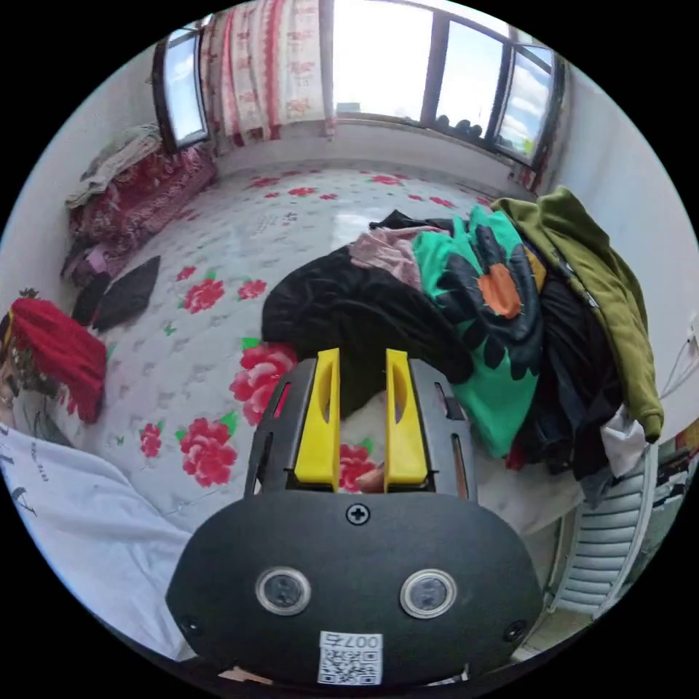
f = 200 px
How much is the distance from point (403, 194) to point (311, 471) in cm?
119 centimeters
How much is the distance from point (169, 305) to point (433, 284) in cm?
69 centimeters
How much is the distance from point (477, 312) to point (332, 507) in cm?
31 centimeters
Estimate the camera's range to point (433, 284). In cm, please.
34 centimeters
